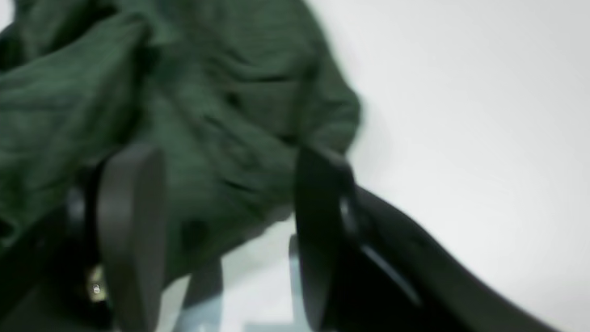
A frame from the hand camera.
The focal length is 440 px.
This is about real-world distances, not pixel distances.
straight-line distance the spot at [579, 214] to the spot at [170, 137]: 167 millimetres.
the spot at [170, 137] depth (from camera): 188 millimetres.
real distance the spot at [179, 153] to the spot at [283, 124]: 46 millimetres.
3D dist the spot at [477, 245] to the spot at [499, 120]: 53 millimetres.
